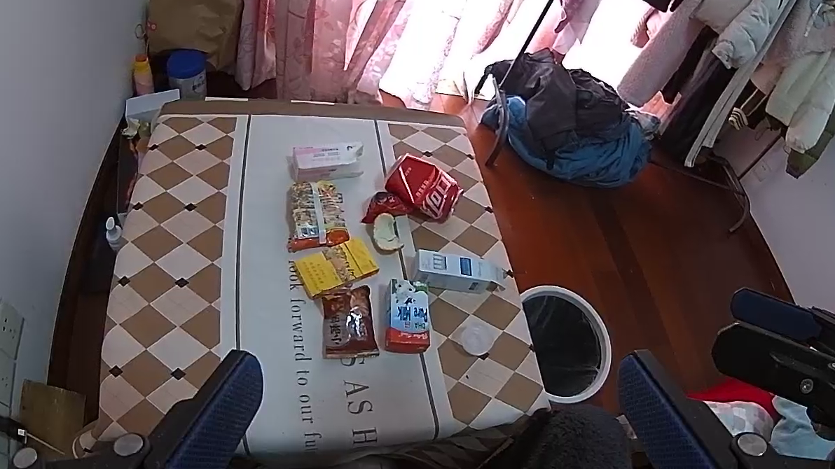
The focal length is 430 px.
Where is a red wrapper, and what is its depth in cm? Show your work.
Location: (417, 180)
Edge pixels: (393, 166), (453, 205)
Size in pixels = sqrt((453 - 393)**2 + (205 - 166)**2) = 72 px
Physical size ~ 10.3 cm
Depth = focal length * physical size / size in pixels = 430 * 10.3 / 72 = 61.5 cm
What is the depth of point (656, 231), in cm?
155.0
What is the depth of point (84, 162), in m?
0.778
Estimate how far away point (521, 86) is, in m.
1.432
